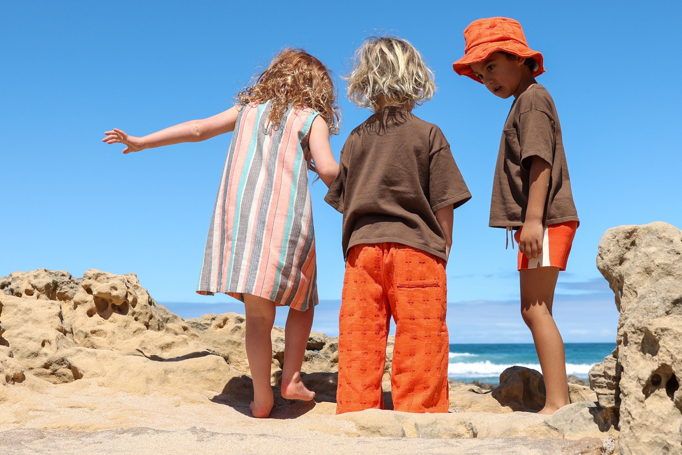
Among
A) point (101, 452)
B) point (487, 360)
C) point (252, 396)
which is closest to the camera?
point (101, 452)

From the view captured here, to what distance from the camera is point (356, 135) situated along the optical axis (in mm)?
4325

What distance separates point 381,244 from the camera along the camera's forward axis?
13.3 ft

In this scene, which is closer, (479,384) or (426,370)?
(426,370)

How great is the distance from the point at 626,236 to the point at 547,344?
2.86ft

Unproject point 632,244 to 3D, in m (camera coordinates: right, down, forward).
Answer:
(1.21, 0.07, 3.06)

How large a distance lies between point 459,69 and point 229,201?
1.53m

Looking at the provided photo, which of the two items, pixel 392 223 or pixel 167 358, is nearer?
pixel 392 223

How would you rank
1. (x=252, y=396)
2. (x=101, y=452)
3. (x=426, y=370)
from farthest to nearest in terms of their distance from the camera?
1. (x=252, y=396)
2. (x=426, y=370)
3. (x=101, y=452)

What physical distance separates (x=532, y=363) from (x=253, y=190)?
2882 cm

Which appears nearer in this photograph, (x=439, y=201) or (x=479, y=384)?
(x=439, y=201)

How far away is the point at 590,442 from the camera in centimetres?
274

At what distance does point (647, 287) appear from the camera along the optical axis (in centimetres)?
289

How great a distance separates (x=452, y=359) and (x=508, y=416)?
91.8 feet

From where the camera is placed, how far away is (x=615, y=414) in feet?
9.60

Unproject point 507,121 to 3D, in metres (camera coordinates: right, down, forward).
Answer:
(0.91, -0.58, 4.04)

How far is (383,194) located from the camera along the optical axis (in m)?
4.09

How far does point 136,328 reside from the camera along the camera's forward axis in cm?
589

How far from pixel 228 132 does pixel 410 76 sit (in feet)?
3.85

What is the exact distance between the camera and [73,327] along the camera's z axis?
5.67 m

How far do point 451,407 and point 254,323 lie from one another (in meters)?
1.31

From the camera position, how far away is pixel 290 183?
4323 millimetres

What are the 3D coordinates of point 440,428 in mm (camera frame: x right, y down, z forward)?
(462, 924, 3503)
